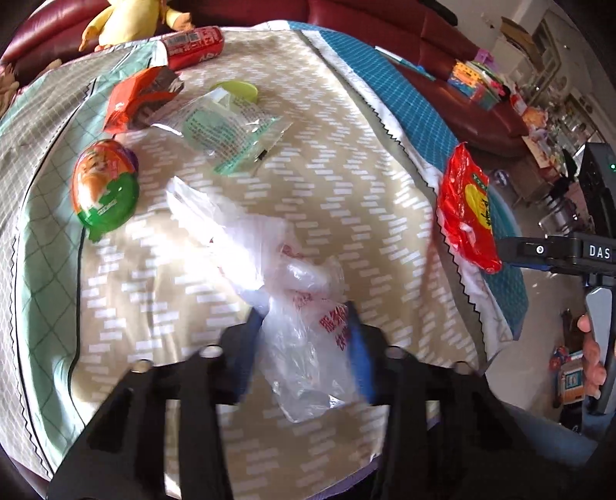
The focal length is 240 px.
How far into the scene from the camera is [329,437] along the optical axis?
97 millimetres

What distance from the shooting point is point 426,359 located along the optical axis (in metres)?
0.134

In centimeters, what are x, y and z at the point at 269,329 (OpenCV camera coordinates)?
(-1.3, 3.4, 9.6)

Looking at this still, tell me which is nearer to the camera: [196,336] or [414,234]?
[196,336]

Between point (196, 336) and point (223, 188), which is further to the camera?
point (223, 188)

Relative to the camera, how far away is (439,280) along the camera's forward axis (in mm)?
167

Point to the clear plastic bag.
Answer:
(303, 346)

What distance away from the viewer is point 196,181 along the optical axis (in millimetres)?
153

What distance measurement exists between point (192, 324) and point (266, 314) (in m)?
0.046

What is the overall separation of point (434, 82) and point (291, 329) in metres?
1.297

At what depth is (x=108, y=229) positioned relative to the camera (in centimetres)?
11.8

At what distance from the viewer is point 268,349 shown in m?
0.095

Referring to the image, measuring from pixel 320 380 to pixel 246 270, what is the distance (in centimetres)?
5.7

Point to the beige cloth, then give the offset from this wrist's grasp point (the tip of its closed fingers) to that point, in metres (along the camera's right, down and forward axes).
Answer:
[346, 184], offset (0.038, -0.089, 0.058)

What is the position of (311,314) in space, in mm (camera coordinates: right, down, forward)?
(4, 27, 96)

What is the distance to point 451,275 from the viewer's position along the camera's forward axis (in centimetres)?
17.3

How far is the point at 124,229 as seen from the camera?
123 mm

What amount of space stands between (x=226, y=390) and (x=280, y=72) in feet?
1.196

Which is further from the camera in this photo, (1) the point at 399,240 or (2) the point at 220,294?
(1) the point at 399,240
